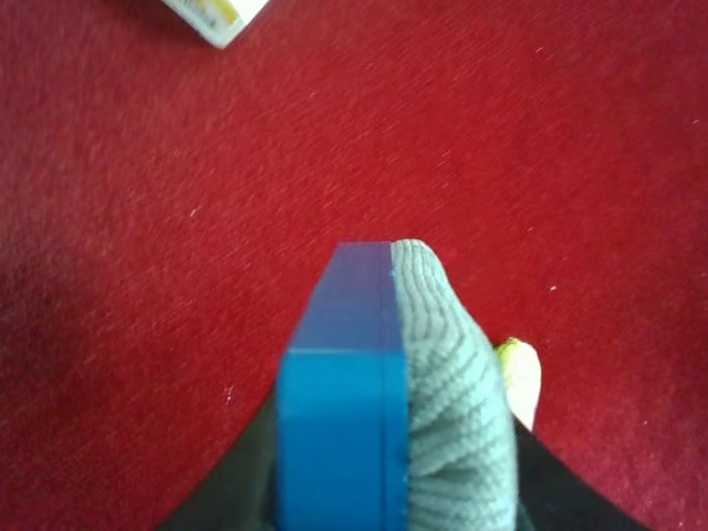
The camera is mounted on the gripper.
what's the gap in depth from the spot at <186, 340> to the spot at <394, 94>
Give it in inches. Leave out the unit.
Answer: 1.7
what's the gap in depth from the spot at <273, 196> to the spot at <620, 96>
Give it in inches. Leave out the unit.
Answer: 3.5
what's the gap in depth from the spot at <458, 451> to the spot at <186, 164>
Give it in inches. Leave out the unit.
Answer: 7.3
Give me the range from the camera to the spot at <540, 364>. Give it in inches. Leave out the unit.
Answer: 13.6
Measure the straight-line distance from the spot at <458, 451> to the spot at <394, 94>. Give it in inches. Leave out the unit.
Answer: 9.8
